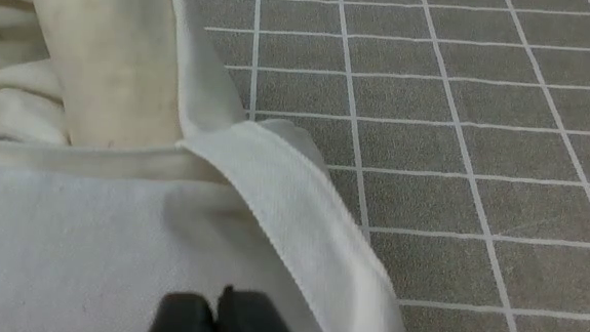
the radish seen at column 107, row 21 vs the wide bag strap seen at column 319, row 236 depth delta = 0.076 meters
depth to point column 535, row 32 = 0.526 meters
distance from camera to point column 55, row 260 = 0.182 meters
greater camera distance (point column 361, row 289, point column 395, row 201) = Point column 395, row 201
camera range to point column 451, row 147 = 0.434 meters
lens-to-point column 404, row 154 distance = 0.425 meters
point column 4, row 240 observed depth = 0.179 meters
